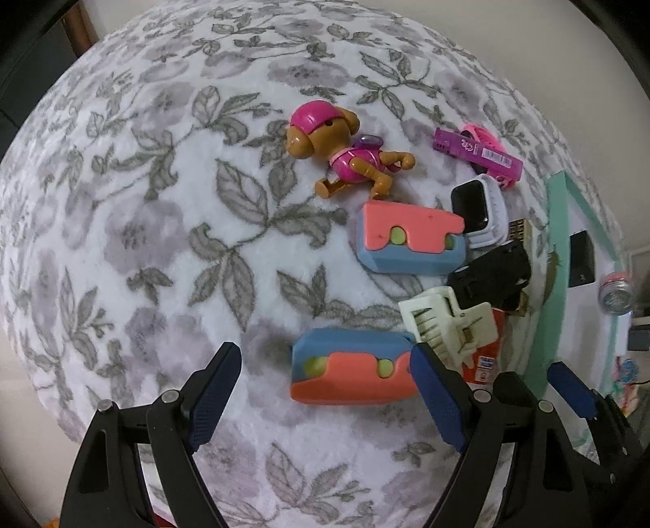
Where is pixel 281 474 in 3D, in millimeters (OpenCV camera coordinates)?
(-27, 127, 124)

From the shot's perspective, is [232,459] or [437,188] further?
[437,188]

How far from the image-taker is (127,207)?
0.436ft

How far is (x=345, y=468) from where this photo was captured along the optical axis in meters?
0.13

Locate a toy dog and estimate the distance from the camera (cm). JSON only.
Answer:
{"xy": [341, 163], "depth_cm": 13.3}

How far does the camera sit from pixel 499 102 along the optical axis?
202 millimetres

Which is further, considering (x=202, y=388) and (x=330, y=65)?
(x=330, y=65)

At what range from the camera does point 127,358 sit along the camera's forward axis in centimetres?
12.1

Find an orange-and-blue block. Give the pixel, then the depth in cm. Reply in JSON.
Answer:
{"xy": [349, 374], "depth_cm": 12.0}

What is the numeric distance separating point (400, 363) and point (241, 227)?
4.70 inches

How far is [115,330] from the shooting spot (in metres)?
0.12

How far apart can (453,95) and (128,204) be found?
32.0 cm

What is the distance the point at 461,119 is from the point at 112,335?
347 millimetres

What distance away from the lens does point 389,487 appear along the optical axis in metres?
0.13

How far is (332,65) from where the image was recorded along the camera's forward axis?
0.565 feet

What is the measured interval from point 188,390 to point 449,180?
210 mm

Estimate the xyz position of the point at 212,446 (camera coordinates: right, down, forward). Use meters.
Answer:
(-0.071, 0.107, 0.121)

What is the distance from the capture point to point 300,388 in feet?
0.38
